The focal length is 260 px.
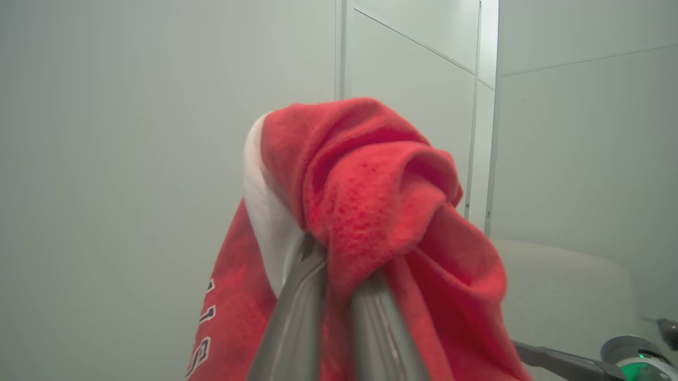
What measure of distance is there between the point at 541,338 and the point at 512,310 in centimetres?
9.2

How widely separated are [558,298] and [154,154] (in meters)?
0.961

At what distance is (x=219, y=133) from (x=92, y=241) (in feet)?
1.034

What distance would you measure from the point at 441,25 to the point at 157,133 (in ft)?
3.696

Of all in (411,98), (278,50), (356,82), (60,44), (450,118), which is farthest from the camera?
(450,118)

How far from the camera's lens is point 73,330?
0.452 metres

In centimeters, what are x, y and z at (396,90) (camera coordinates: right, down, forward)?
(21.8, -34.2, 95.0)

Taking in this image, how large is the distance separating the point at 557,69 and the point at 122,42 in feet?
4.417

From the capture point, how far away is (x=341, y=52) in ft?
2.644

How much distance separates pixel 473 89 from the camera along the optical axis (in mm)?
1311

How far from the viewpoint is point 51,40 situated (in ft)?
1.256

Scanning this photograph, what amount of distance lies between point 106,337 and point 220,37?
661 mm

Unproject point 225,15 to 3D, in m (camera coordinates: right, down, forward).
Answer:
(-0.244, -0.371, 0.561)

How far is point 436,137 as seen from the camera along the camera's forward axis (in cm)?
113.4

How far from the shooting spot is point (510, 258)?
84.2 centimetres

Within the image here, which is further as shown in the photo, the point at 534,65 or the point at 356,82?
the point at 534,65

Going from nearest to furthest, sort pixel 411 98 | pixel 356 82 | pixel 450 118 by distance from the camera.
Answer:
1. pixel 356 82
2. pixel 411 98
3. pixel 450 118

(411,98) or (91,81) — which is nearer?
(91,81)

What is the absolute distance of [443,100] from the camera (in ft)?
3.778

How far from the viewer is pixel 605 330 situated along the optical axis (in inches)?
18.95

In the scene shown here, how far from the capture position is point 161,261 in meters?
0.546

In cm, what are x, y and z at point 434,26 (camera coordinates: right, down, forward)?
(39.6, -63.9, 103.6)

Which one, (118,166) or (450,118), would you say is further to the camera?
(450,118)
